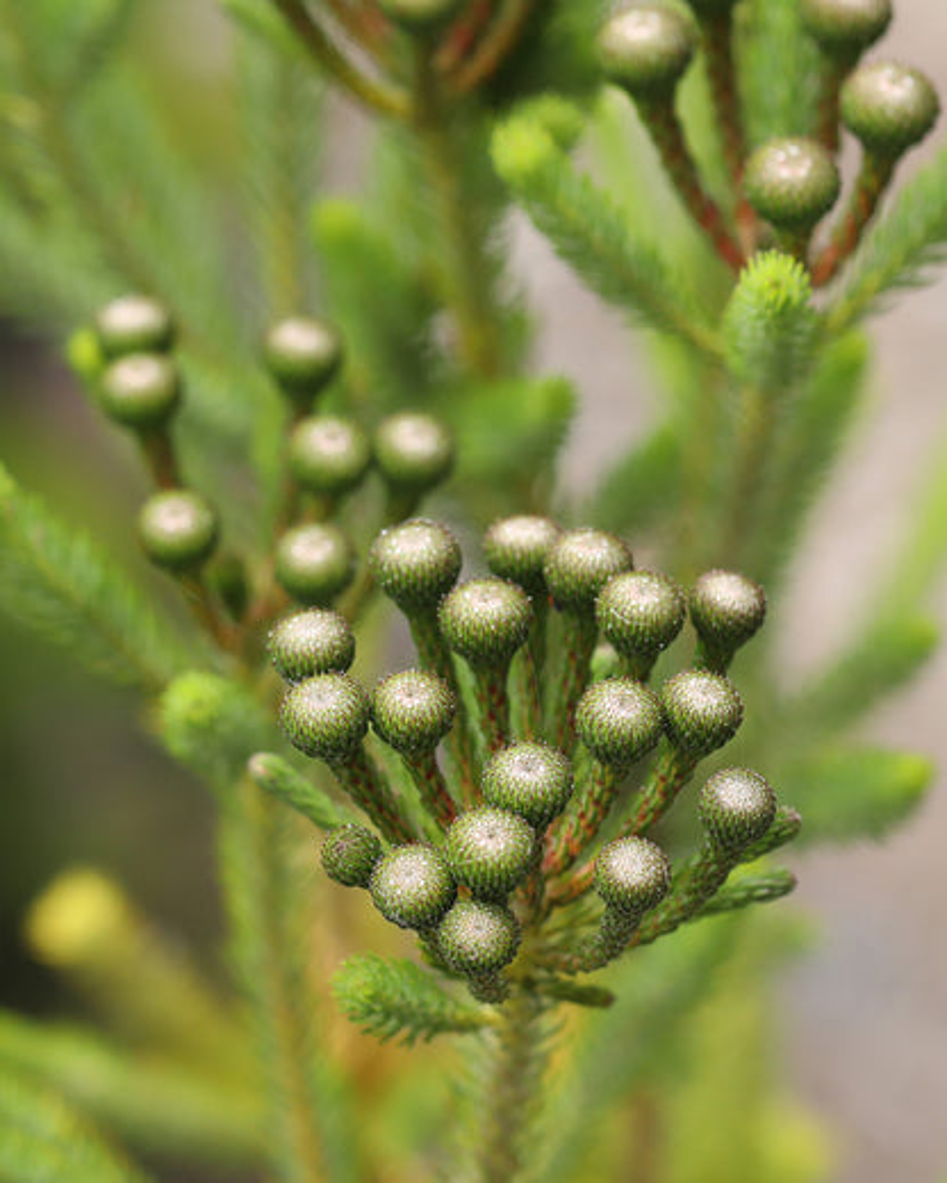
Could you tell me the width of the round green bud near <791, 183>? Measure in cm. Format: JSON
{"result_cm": 1.1}
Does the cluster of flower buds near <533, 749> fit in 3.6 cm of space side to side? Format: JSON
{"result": false}
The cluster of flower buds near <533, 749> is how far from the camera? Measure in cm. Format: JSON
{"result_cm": 22.1}
